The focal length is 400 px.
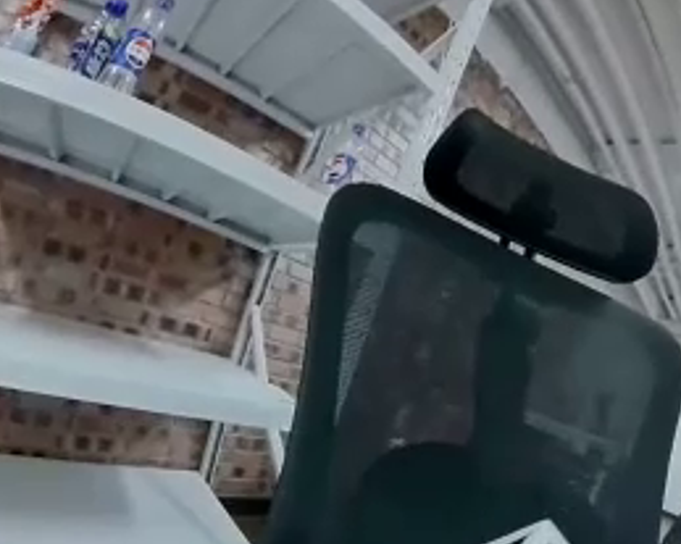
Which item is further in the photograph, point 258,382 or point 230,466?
point 230,466

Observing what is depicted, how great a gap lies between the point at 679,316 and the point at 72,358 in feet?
18.20

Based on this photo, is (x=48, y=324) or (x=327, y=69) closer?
(x=48, y=324)

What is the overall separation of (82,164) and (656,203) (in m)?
3.39

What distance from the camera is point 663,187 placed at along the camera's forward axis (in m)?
2.35

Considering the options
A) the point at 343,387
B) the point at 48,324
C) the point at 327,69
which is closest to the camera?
the point at 343,387

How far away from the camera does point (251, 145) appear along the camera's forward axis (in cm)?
138.0

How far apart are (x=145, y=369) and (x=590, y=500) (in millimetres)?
787

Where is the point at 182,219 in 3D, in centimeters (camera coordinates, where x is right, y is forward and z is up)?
(-48.6, 127.6, 17.7)

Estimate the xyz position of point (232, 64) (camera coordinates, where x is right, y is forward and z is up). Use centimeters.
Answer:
(-31.6, 119.9, 61.8)

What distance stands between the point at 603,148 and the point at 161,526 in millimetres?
3033

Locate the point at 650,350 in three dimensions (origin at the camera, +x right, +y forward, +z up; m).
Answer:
(0.413, 0.436, -0.078)

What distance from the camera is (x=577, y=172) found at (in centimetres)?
57.9

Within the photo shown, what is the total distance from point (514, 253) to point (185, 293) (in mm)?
1070

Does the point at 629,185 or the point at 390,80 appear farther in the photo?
the point at 629,185

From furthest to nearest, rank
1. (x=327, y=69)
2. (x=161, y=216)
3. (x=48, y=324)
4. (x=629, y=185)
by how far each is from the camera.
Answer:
(x=629, y=185)
(x=161, y=216)
(x=327, y=69)
(x=48, y=324)

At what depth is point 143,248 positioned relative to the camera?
1.22 metres

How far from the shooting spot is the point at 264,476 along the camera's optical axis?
144.0 centimetres

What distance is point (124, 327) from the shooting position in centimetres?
118.3

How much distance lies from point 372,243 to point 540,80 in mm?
2402

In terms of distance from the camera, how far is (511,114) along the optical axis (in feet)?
7.01

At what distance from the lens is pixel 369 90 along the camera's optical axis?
1.08 m

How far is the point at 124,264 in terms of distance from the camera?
118.6 centimetres
